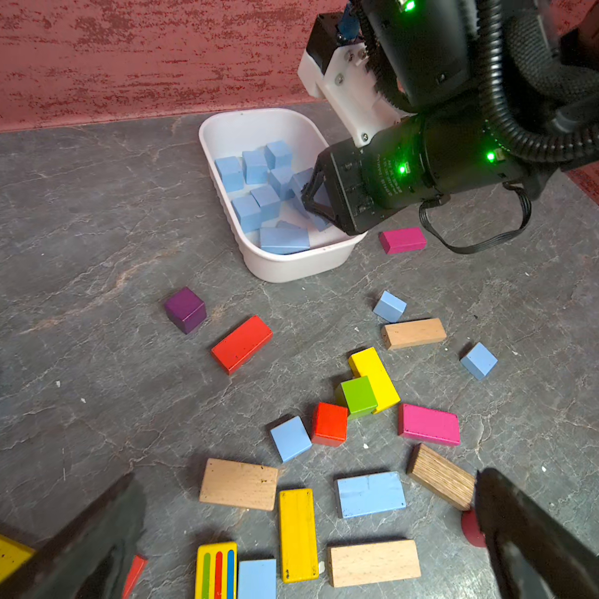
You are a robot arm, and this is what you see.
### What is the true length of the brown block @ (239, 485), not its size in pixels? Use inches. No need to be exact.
2 inches.

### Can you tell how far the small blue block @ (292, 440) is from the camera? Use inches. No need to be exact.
12 inches.

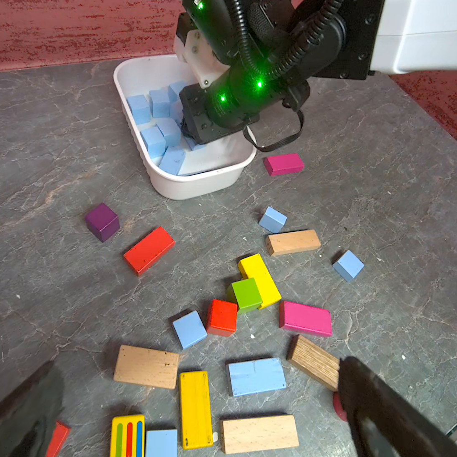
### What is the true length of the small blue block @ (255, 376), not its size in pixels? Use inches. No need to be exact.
2 inches.

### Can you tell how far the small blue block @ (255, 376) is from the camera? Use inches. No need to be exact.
12 inches.

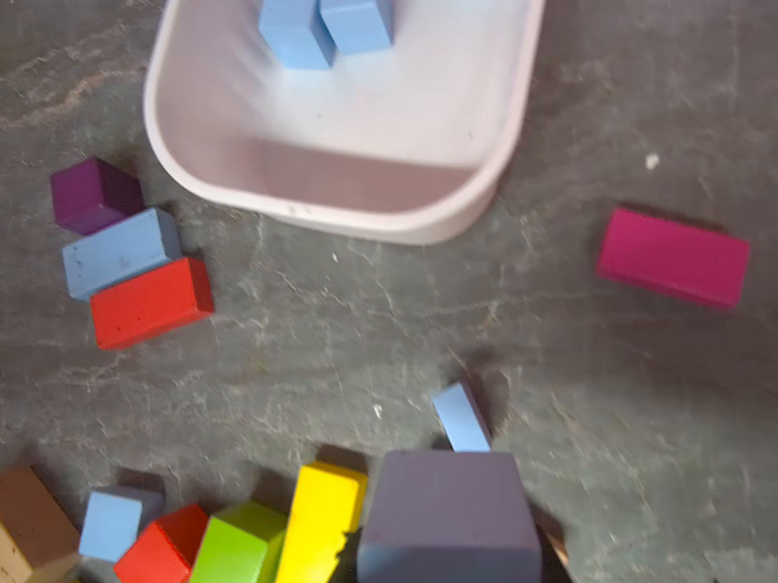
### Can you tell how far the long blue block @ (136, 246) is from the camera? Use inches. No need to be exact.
9 inches.

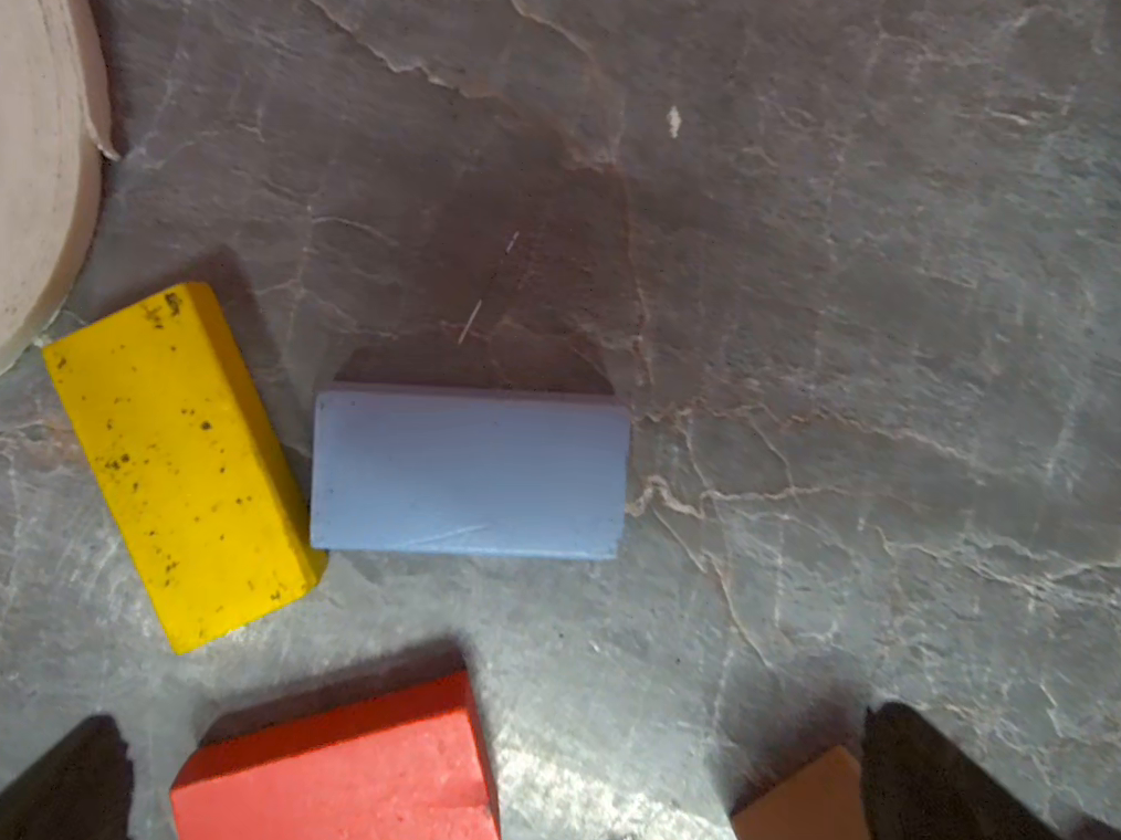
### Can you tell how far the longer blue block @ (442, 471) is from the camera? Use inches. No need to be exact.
6 inches.

